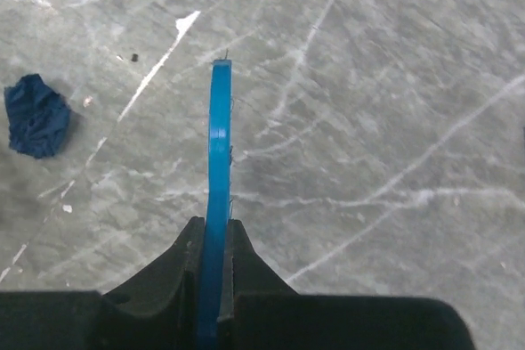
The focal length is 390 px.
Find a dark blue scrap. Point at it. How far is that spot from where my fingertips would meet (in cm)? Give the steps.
Where the fingertips would meet: at (217, 227), depth: about 14.9 cm
Dark blue scrap: at (37, 109), depth: about 26.3 cm
Forward = object depth - fingertip depth = 26.3 - 14.9 = 11.4 cm
Right of the fingertips: about -12.7 cm
Down from the fingertips: about -6.6 cm
Total distance = sqrt(forward^2 + right^2 + down^2) = sqrt(11.4^2 + (-12.7)^2 + (-6.6)^2) = 18.3 cm
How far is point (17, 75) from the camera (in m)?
0.274
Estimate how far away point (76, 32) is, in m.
0.274
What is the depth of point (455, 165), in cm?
31.8
